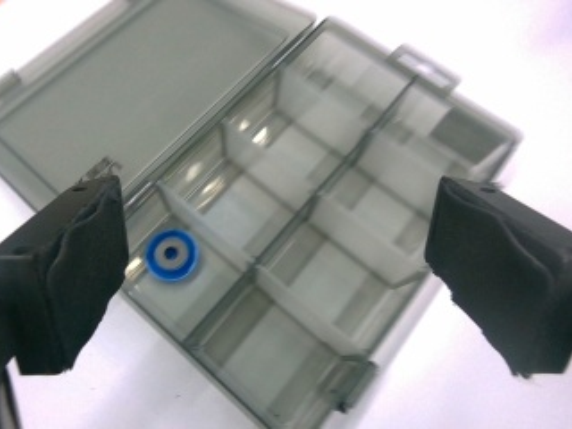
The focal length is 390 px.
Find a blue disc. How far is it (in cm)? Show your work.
Position in the image: (172, 254)
Edges: (145, 255), (197, 255)
Apparent size = 197 − 145 = 52 px
Physical size ≈ 2.9 cm
Distance from the camera = focal length × physical size ÷ apparent size = 390 × 2.9 ÷ 52 = 21.8 cm
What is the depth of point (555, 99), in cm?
26.7
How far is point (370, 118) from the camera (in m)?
0.256
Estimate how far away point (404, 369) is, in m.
0.203
